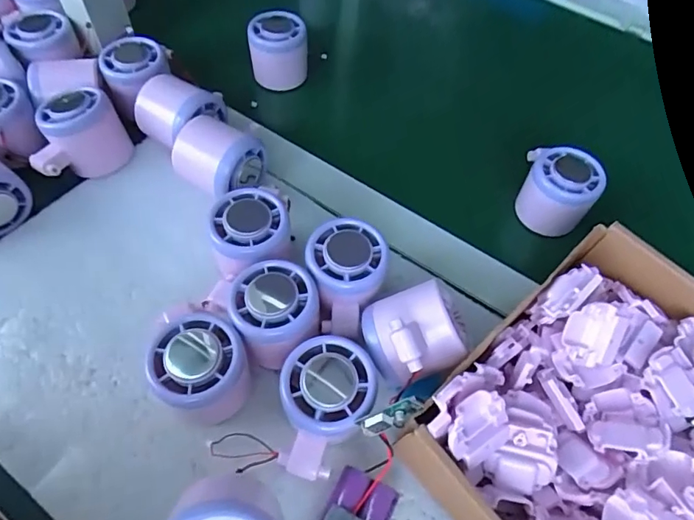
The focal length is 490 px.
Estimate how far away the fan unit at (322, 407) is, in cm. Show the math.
Endpoints: (316, 336), (316, 479)
Actual size ≈ 8.6 cm
Size in the image = 479 - 336 = 143 px
Distance from the camera = focal length · actual size / size in the image = 490 · 8.6 / 143 = 29.5 cm
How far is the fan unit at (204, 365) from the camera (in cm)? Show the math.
Endpoints: (193, 305), (194, 423)
Actual size ≈ 7.3 cm
Size in the image = √((194 - 193)² + (423 - 305)²) = 118 px
Distance from the camera = focal length · actual size / size in the image = 490 · 7.3 / 118 = 30.3 cm
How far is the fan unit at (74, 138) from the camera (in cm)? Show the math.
Endpoints: (30, 155), (132, 154)
Actual size ≈ 8.4 cm
Size in the image = √((132 - 30)² + (155 - 154)²) = 102 px
Distance from the camera = focal length · actual size / size in the image = 490 · 8.4 / 102 = 40.4 cm
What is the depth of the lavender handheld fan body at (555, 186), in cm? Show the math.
Endpoints: (518, 191), (604, 191)
Actual size ≈ 7.0 cm
Size in the image = 604 - 518 = 86 px
Distance from the camera = focal length · actual size / size in the image = 490 · 7.0 / 86 = 39.9 cm
